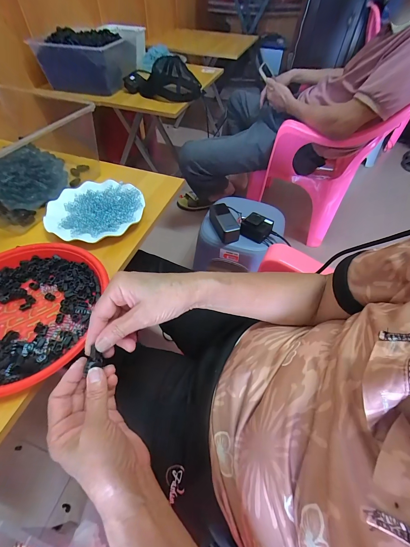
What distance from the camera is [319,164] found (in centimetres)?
100.1

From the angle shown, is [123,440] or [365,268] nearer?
[123,440]

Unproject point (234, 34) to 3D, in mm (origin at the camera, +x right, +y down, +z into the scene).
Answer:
(241, -1943, 2066)

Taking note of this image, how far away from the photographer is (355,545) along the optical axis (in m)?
0.150

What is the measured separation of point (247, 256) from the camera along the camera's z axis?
774 mm

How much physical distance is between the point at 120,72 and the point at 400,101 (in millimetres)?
933

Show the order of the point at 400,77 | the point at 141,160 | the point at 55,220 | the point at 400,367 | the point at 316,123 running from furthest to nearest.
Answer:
the point at 141,160, the point at 316,123, the point at 400,77, the point at 55,220, the point at 400,367

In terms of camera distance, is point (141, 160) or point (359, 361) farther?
point (141, 160)

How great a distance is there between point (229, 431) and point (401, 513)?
0.176 metres

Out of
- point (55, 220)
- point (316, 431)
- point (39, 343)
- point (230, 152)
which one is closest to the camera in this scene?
point (316, 431)

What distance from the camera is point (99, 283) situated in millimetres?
404

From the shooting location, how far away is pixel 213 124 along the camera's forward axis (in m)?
2.010

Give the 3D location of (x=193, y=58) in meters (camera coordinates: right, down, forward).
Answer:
(-0.065, -1.170, 1.383)

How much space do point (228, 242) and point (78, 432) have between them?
616mm

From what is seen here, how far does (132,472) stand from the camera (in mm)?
223

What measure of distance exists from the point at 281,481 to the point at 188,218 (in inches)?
49.88

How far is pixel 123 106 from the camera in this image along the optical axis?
3.091ft

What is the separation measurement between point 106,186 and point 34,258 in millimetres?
218

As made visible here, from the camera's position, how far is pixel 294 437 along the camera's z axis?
0.774ft

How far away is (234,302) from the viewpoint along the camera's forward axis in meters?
0.316

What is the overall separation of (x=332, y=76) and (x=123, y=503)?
1.307 meters

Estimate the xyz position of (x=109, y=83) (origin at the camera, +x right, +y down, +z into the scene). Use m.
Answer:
(-0.356, -0.712, 0.951)

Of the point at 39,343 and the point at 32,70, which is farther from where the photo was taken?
the point at 32,70
